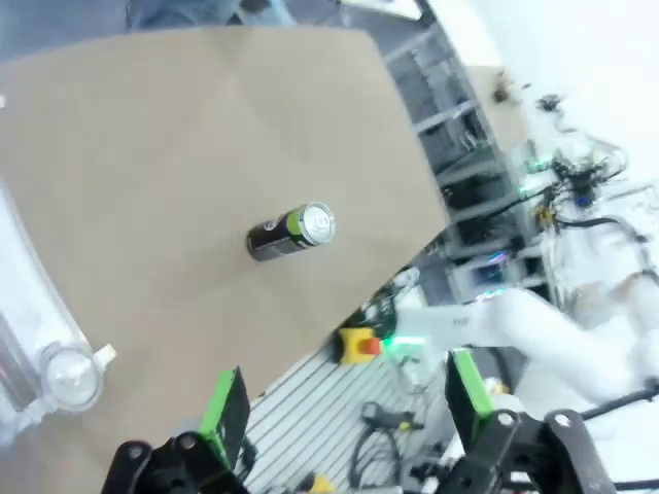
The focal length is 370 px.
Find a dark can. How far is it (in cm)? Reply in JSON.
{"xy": [305, 226], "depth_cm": 46.6}
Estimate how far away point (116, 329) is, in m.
0.39
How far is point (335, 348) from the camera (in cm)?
83.5
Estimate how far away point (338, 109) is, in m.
0.76
